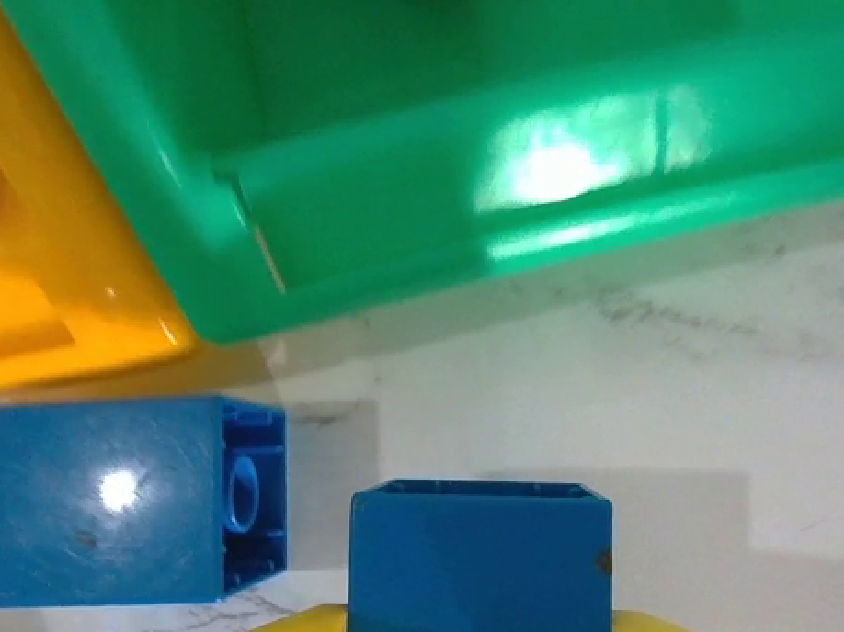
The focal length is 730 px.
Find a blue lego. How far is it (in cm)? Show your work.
Pixel: (144, 500)
Edges: (128, 400), (132, 602)
Size in the image = √((132 - 128)² + (602 - 400)²) = 202 px
Actual size ≈ 3.1 cm
Depth = focal length · actual size / size in the image = 730 · 3.1 / 202 = 11.2 cm
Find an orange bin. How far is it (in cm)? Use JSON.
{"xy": [21, 280], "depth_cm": 10.3}
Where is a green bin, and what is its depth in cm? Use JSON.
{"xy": [322, 138], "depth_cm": 9.6}
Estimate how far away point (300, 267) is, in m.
0.105
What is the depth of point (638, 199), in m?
0.107
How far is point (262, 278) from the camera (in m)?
0.105
